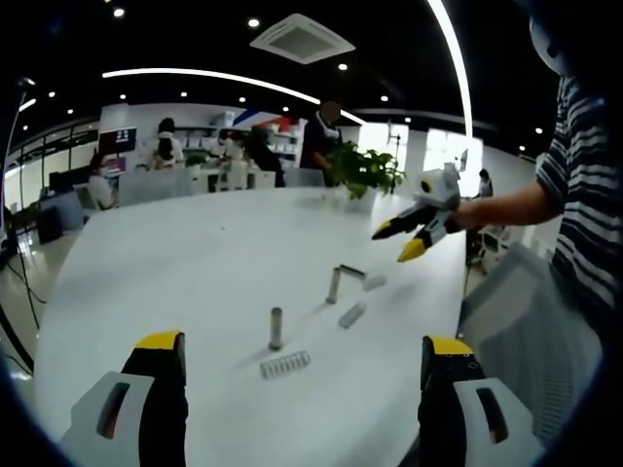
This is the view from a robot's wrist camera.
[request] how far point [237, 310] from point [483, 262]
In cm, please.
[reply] 353.2 cm
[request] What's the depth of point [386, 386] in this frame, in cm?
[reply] 16.8 cm
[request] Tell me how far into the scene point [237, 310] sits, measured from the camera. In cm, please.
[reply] 26.3 cm
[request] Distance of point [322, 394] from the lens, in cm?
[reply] 16.1 cm
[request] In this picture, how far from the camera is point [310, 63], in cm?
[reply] 279.7 cm
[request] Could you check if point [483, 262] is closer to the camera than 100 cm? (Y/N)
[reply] N
